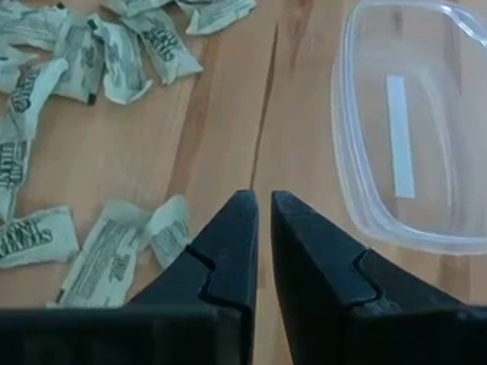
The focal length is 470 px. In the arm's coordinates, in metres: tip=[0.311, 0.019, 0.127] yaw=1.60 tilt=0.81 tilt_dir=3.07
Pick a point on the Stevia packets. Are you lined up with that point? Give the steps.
Stevia packets: at (60, 39)
Where the gripper would land, going straight down: (221, 293)
Error right in the image ≈ -0.096 m
Error up in the image ≈ 0.137 m
Image right, in the arm's axes = (cos(yaw), sin(yaw)) = (cos(1.60), sin(1.60)) = (-0.029, 1.000)
Image up, in the arm's axes = (-sin(yaw), cos(yaw)) = (-1.000, -0.029)
Move = error right * image right + error up * image up = -0.096 * (-0.029, 1.000) + 0.137 * (-1.000, -0.029) = (-0.134, -0.100) m
Goal = tip + move = (0.311, 0.019) + (-0.134, -0.100) = (0.177, -0.081) m
Distance to move = sqrt((-0.134)^2 + (-0.100)^2) = 0.167 m
Lined up (within 0.02 m)? 0.167 >= 0.02, so no
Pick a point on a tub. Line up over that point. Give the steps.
Tub: at (436, 120)
Where the gripper would land, going straight down: (221, 293)
Error right in the image ≈ 0.135 m
Error up in the image ≈ 0.107 m
Image right, in the arm's axes = (cos(yaw), sin(yaw)) = (cos(1.60), sin(1.60)) = (-0.029, 1.000)
Image up, in the arm's axes = (-sin(yaw), cos(yaw)) = (-1.000, -0.029)
Move = error right * image right + error up * image up = 0.135 * (-0.029, 1.000) + 0.107 * (-1.000, -0.029) = (-0.111, 0.132) m
Goal = tip + move = (0.311, 0.019) + (-0.111, 0.132) = (0.200, 0.151) m
Distance to move = sqrt((-0.111)^2 + 0.132^2) = 0.172 m
Already lined up (within 0.02 m)? 0.172 >= 0.02, so no
